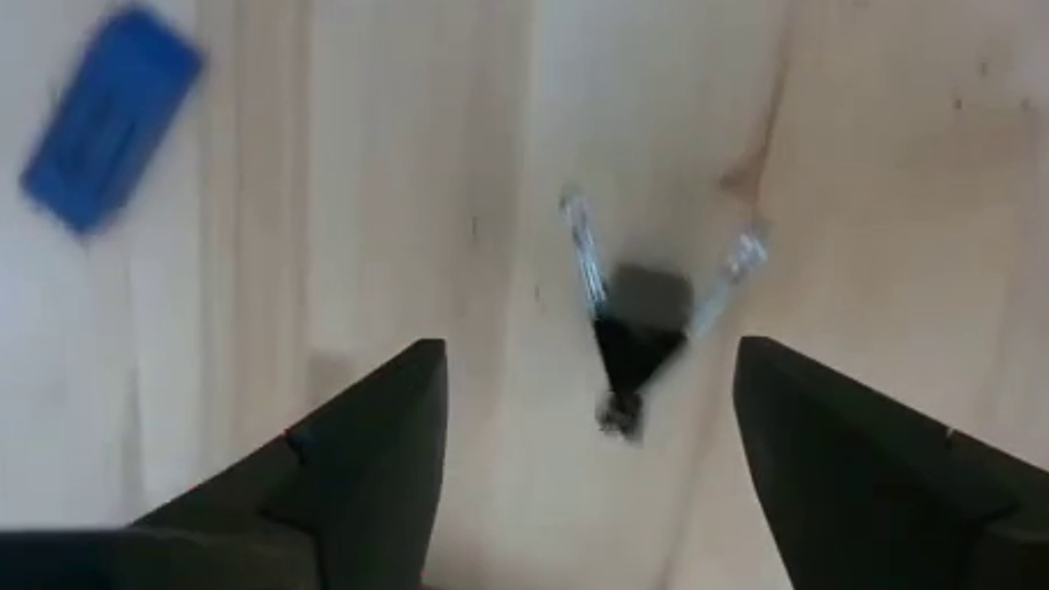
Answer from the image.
To grasp the blue eraser block at x=111, y=114, what opening width is needed? Measure in millimetres. A rough figure will do.
Answer:
22
Please estimate how far the blue eraser block at x=111, y=114 lies from the small black binder clip at x=642, y=319. Measure in millimetres. A rough figure will do.
Answer:
115
What's the span of the blue eraser block at x=111, y=114 along its longest direction? Measure in millimetres. A rough figure will do.
Answer:
50
Need depth of the blue eraser block at x=111, y=114 from the camera. Measure in millimetres. A rough figure will do.
Answer:
152
